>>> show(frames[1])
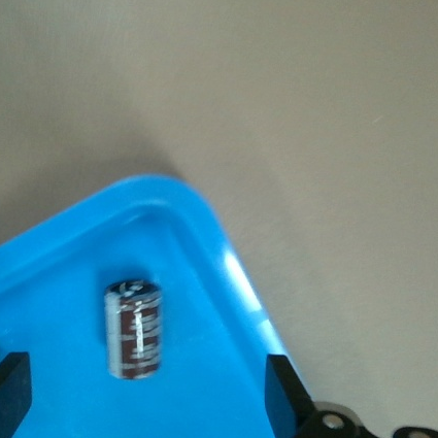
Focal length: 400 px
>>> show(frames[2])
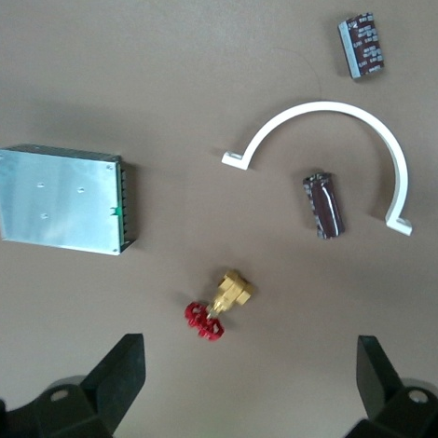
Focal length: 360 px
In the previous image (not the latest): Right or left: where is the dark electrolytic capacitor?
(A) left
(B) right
(A) left

